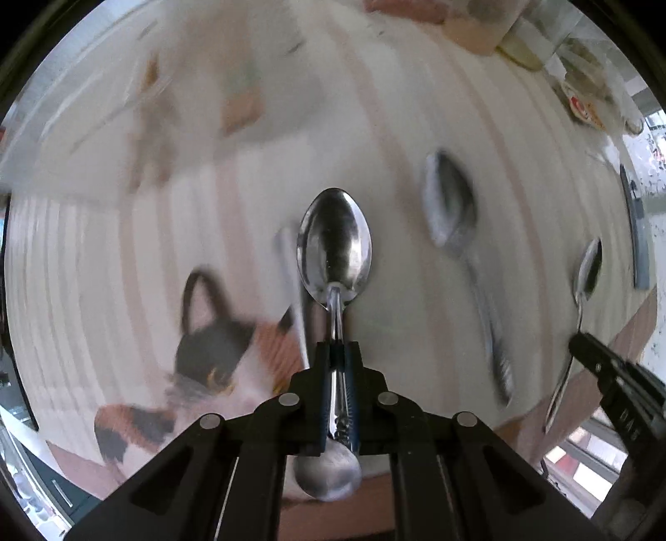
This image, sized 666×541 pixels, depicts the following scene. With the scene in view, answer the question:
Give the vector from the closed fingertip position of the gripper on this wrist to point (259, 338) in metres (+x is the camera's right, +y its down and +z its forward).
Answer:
(-0.037, -0.007, -0.009)

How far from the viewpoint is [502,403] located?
12.9 centimetres

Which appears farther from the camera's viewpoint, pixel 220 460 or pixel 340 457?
pixel 340 457

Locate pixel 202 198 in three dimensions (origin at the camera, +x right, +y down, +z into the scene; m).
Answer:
(-0.071, -0.045, 0.119)

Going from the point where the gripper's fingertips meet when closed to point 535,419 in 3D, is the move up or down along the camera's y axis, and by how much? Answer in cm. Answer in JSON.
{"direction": "down", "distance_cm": 7.1}

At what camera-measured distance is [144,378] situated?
11.8 centimetres

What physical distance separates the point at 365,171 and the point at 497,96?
13.9cm

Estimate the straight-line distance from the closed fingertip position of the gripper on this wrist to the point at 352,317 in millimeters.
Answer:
21

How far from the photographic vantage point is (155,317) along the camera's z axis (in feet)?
0.389

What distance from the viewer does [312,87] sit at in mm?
121

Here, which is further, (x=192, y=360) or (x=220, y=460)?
(x=192, y=360)

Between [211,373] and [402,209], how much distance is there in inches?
5.22

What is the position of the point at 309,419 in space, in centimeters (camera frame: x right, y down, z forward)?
(-0.8, 4.1, 6.9)

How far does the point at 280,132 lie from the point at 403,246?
91 mm

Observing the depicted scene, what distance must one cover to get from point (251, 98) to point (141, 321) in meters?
0.148

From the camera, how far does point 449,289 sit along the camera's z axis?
0.126 meters

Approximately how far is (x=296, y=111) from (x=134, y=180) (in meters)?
0.110

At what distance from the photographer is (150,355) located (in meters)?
0.118

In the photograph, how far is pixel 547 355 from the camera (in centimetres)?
13.0

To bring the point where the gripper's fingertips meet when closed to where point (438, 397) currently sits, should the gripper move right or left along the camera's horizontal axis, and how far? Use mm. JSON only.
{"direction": "right", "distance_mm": 59}

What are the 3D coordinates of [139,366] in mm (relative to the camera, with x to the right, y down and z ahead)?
(-121, 52, 118)

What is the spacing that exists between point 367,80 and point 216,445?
0.191 metres

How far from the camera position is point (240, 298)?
0.121m

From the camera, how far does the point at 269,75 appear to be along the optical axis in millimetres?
119

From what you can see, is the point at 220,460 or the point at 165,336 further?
the point at 165,336
